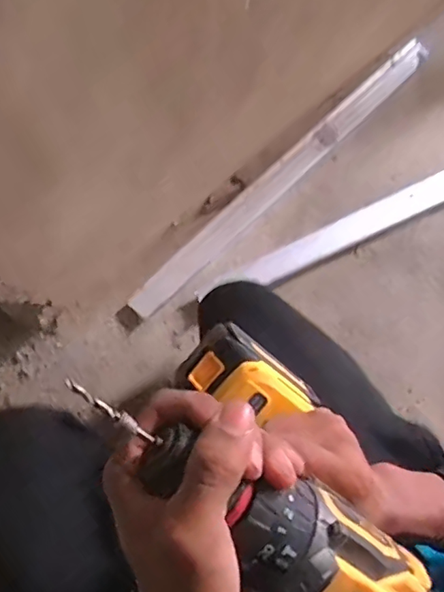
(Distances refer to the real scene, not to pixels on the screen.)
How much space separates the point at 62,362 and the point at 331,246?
0.485 m

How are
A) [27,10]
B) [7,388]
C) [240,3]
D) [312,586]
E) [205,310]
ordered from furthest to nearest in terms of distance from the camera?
[7,388], [205,310], [240,3], [27,10], [312,586]

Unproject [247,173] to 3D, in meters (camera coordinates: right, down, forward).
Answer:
(0.045, -0.217, 0.912)

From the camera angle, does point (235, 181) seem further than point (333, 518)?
Yes

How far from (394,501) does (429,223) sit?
60.5 cm

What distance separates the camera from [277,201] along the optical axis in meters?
0.900

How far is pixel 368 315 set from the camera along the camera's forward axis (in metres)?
0.855

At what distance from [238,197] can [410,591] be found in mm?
720

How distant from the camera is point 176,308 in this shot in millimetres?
857

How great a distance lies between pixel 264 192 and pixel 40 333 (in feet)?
1.463

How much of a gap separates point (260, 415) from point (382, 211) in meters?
0.608

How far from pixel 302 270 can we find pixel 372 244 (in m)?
0.127

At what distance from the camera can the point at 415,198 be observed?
2.890 feet

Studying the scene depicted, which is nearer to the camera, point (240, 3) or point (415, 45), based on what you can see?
point (240, 3)

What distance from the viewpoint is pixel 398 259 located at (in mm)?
870

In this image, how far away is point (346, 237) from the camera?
890 millimetres

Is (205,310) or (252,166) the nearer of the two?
(205,310)

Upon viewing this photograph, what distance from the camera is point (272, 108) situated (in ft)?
2.730

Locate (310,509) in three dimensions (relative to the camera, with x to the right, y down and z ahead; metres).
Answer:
(0.040, 0.098, 0.245)

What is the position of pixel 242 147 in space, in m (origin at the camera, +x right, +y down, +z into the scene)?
(0.035, -0.251, 0.869)

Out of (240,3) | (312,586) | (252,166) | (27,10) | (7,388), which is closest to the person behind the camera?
(312,586)

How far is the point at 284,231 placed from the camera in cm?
89.9

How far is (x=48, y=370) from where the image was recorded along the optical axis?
0.824m
